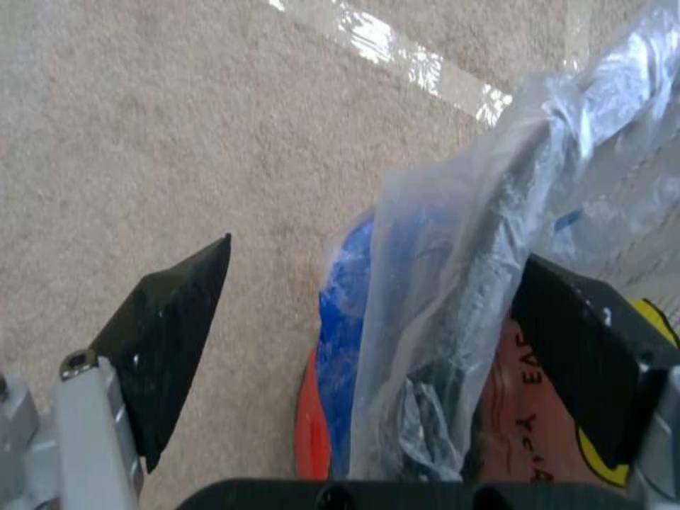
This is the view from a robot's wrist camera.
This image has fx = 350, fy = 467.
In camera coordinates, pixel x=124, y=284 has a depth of 29.0 centimeters.
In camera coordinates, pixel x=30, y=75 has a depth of 28.8 centimeters.
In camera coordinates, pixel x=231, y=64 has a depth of 34.2 centimeters.
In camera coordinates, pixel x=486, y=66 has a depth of 42.5 centimeters.
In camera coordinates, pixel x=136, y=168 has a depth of 30.5 centimeters.
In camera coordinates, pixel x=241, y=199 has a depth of 32.9 centimeters.
